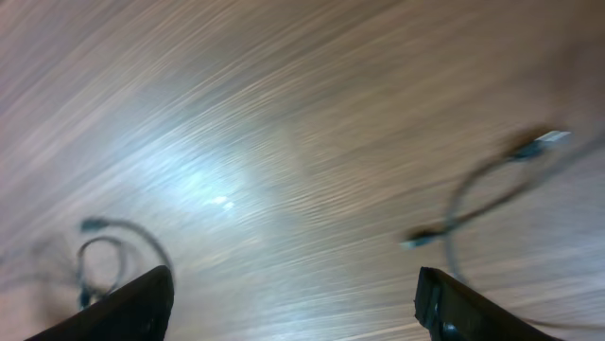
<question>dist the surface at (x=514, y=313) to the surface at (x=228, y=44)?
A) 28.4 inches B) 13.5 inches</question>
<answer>B) 13.5 inches</answer>
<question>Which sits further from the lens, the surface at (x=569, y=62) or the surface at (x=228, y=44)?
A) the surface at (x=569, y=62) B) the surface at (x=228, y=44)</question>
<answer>B) the surface at (x=228, y=44)</answer>
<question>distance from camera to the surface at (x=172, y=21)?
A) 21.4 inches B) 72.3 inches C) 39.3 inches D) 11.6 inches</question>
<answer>D) 11.6 inches</answer>
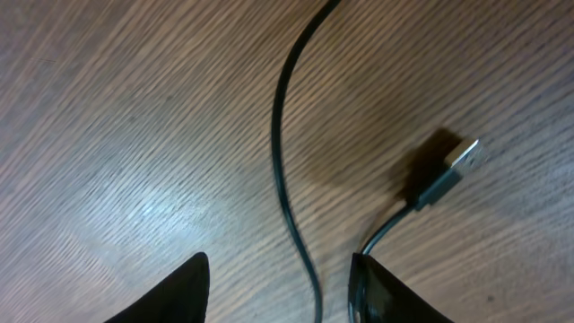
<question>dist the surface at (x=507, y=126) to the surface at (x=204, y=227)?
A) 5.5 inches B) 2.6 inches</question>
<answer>A) 5.5 inches</answer>
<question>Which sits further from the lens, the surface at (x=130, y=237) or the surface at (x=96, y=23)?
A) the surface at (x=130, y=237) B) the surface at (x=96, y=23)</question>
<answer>A) the surface at (x=130, y=237)</answer>
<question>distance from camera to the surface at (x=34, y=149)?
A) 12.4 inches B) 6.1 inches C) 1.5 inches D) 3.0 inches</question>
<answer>B) 6.1 inches</answer>
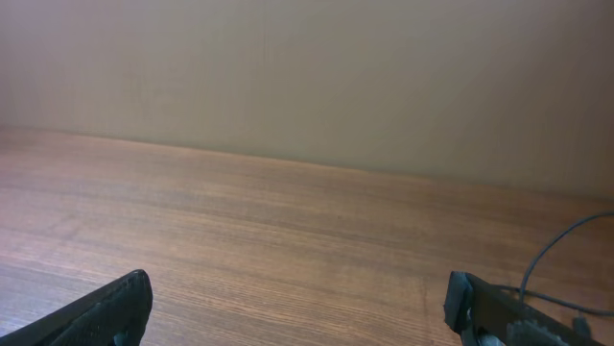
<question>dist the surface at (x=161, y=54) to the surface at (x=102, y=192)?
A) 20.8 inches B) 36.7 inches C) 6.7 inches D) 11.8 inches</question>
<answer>D) 11.8 inches</answer>
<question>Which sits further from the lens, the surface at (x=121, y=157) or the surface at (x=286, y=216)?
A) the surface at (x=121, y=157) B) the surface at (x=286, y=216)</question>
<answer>A) the surface at (x=121, y=157)</answer>
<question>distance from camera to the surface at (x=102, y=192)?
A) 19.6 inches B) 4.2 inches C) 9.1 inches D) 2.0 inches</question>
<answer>A) 19.6 inches</answer>
